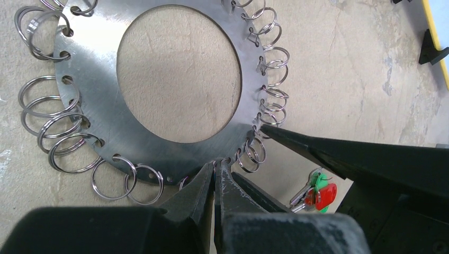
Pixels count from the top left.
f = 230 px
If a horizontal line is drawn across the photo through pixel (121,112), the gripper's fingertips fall below it.
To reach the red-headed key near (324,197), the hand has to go right.
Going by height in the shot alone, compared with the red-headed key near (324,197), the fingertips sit higher.
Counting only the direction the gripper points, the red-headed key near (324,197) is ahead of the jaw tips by 1.0 inches.
